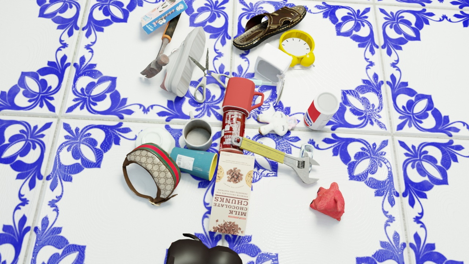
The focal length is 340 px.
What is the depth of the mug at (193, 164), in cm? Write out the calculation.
Opposite edges: (169, 154), (215, 167)
Real span across the view ≈ 13.3 cm
Span in pixels = sqrt((215 - 169)^2 + (167 - 154)^2) = 48 px
Distance = focal length * real span / span in pixels = 340 * 13.3 / 48 = 94.2 cm
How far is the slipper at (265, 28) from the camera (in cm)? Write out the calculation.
Opposite edges: (233, 43), (304, 7)
Real span across the view ≈ 25.9 cm
Span in pixels = sqrt((304 - 233)^2 + (43 - 7)^2) = 80 px
Distance = focal length * real span / span in pixels = 340 * 25.9 / 80 = 110.1 cm
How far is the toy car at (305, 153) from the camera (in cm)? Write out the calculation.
Opposite edges: (313, 145), (309, 171)
Real span across the view ≈ 7.3 cm
Span in pixels = sqrt((313 - 309)^2 + (171 - 145)^2) = 26 px
Distance = focal length * real span / span in pixels = 340 * 7.3 / 26 = 95.5 cm
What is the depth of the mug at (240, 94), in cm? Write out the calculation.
Opposite edges: (224, 96), (264, 96)
Real span across the view ≈ 11.8 cm
Span in pixels = 264 - 224 = 40 px
Distance = focal length * real span / span in pixels = 340 * 11.8 / 40 = 100.3 cm
